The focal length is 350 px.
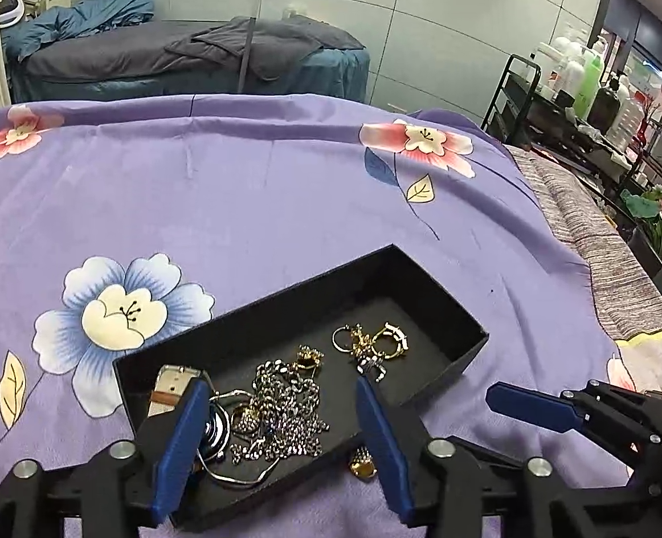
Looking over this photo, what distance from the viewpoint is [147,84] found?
80.8 centimetres

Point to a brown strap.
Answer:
(170, 392)

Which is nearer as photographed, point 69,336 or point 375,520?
point 375,520

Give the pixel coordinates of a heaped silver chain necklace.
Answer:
[290,418]

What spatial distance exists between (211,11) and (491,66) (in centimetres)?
127.6

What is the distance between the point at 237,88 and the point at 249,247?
68.3cm

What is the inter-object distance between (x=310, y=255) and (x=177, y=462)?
22.2 cm

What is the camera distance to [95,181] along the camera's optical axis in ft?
1.019

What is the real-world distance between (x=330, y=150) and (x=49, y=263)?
323 mm

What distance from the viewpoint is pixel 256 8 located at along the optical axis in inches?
48.49

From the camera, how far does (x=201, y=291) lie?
24.4 cm

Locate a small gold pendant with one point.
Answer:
(364, 467)

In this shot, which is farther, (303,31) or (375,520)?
(303,31)

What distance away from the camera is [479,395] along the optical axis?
8.18 inches

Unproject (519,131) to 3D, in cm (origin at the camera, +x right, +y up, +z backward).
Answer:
(42.9, 30.8, -65.9)

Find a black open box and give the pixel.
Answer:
[469, 350]

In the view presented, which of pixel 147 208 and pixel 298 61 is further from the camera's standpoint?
pixel 298 61

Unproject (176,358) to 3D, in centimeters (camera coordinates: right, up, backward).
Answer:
(-8.5, -4.9, -17.5)

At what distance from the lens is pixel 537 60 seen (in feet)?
2.421

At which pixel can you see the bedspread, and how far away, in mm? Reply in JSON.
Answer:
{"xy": [227, 193], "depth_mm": 327}

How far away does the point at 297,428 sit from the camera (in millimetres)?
180

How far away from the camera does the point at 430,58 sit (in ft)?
3.784
